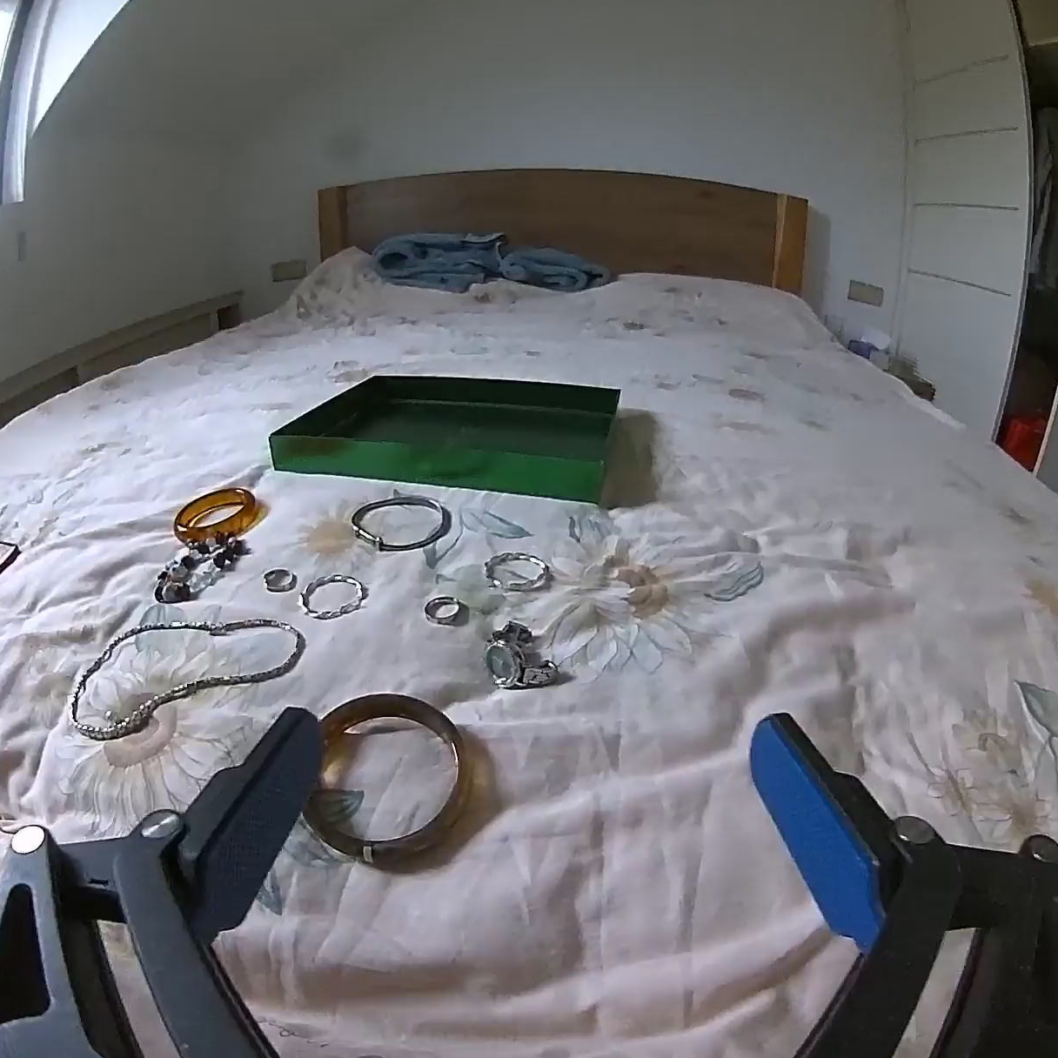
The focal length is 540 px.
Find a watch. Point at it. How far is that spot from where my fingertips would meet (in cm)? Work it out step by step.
Where the fingertips would meet: pixel (542, 708), depth ≈ 12.9 cm
Watch: pixel (518, 659), depth ≈ 26.6 cm
Forward = object depth - fingertip depth = 26.6 - 12.9 = 13.7 cm
Right of the fingertips ≈ -1.1 cm
Down from the fingertips ≈ 1.3 cm
Total distance = √(forward² + right² + down²) = √(13.7² + (-1.1)² + 1.3²) = 13.8 cm
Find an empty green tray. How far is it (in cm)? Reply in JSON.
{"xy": [439, 468], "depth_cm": 41.6}
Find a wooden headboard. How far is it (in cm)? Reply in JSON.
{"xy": [561, 220], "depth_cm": 165.2}
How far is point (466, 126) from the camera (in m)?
1.515
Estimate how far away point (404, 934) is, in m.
0.152
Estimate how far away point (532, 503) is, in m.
0.403
